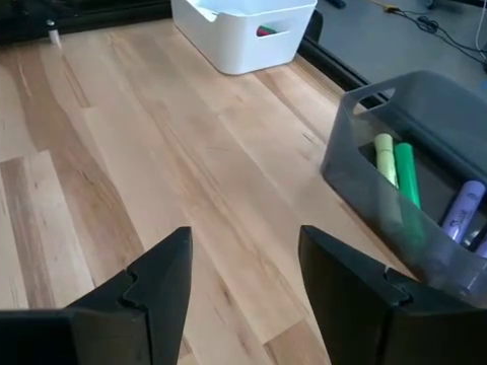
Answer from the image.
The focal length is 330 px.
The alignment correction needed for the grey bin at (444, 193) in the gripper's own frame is 21.8 cm right and 7.0 cm down.
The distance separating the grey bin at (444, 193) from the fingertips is 31.1 cm.
